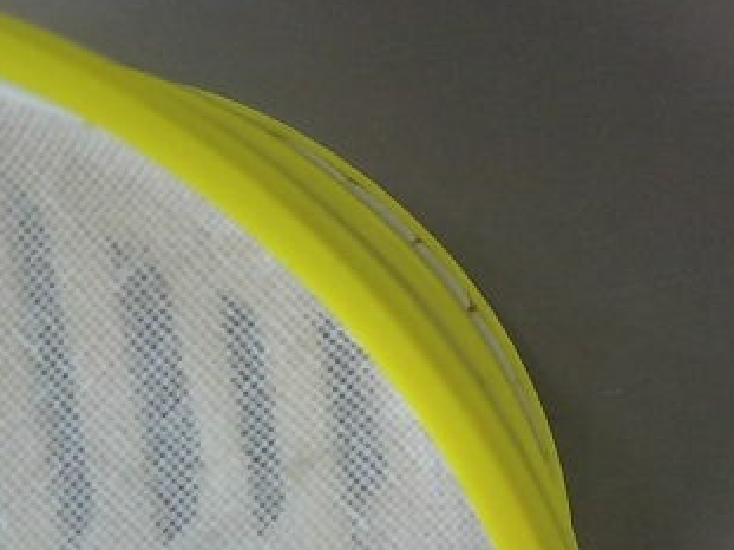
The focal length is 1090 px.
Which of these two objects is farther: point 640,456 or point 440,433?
point 640,456

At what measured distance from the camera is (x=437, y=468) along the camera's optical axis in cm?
14.4

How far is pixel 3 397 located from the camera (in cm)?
16.1

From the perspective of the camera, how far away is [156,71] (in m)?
0.255

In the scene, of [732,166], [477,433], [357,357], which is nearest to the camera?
[477,433]

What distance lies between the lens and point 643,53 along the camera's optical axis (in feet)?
0.785

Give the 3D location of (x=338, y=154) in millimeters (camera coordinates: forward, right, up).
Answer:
(250, -6, 27)

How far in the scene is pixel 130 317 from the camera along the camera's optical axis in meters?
0.155

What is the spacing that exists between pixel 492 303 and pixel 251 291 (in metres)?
0.105

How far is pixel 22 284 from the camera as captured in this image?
0.157m

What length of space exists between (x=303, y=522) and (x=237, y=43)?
0.435ft

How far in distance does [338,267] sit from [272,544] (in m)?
0.055

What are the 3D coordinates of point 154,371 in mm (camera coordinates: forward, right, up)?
(155, -29, -14)

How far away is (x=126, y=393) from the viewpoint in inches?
6.18

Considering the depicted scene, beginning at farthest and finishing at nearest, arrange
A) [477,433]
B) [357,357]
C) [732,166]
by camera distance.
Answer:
[732,166]
[357,357]
[477,433]

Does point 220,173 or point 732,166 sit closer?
point 220,173

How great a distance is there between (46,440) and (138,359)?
0.019 metres

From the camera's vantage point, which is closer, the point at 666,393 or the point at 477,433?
the point at 477,433

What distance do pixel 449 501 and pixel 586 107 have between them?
12.5 centimetres

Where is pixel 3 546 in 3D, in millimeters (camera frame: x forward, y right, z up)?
(164, -53, -40)

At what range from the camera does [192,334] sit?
153 mm

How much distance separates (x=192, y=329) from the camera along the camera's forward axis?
0.501 ft
